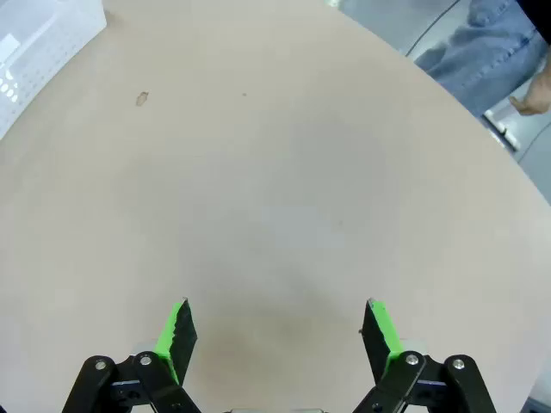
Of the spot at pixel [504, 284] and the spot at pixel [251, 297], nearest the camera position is the spot at pixel [251, 297].
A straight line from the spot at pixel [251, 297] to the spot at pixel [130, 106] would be 205 mm long.
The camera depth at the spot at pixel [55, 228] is 229 mm.
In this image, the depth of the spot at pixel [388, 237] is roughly 270 mm.
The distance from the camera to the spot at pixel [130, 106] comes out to 258 mm.
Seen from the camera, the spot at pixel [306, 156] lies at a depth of 272 mm.
